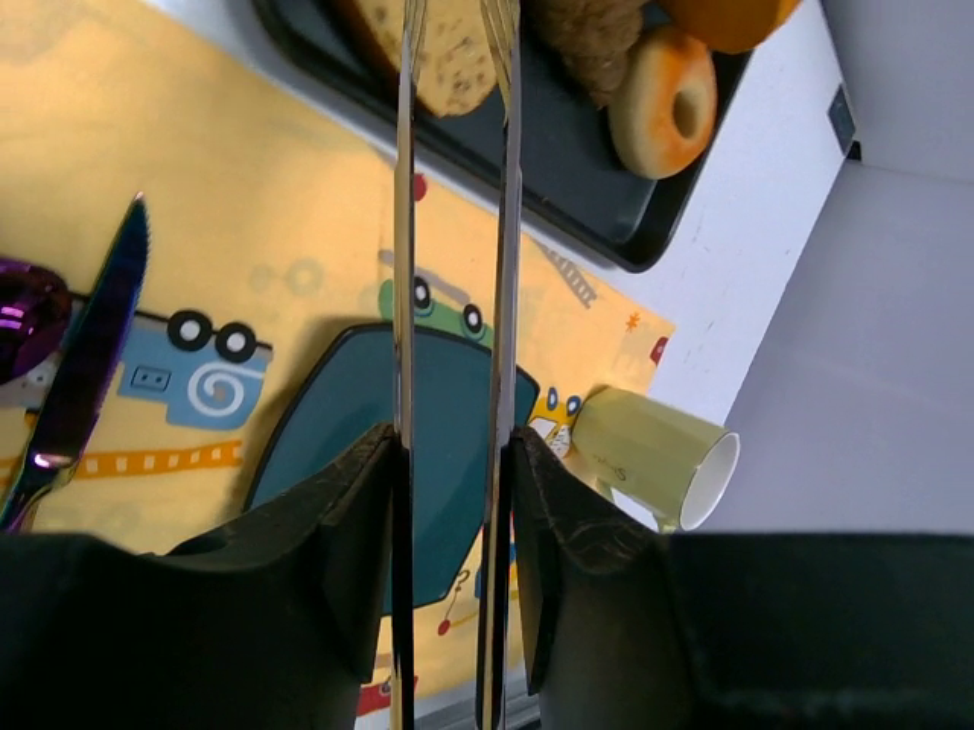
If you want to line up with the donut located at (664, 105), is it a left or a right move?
right
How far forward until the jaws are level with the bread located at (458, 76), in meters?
0.190
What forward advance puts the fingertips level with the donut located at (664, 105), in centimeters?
26.9
